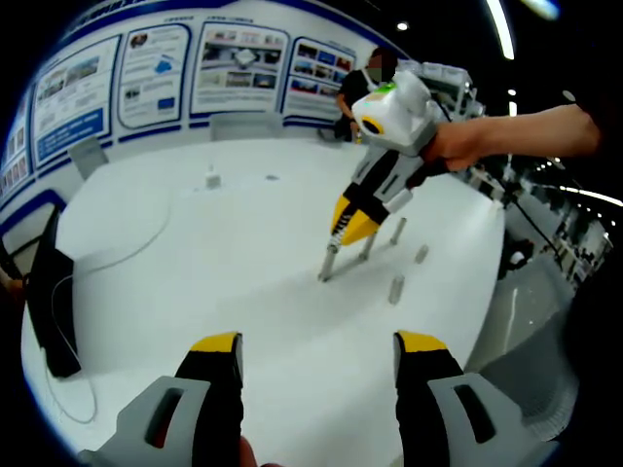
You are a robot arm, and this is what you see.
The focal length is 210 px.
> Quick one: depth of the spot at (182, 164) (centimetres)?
55.9 centimetres.
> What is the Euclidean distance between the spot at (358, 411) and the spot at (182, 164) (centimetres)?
76.1 centimetres.
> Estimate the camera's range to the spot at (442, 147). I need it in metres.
0.179 metres.
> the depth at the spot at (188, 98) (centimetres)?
133.1 centimetres.
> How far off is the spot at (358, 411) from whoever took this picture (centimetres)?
14.5 centimetres.
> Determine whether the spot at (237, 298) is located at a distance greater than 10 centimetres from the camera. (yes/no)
Yes.
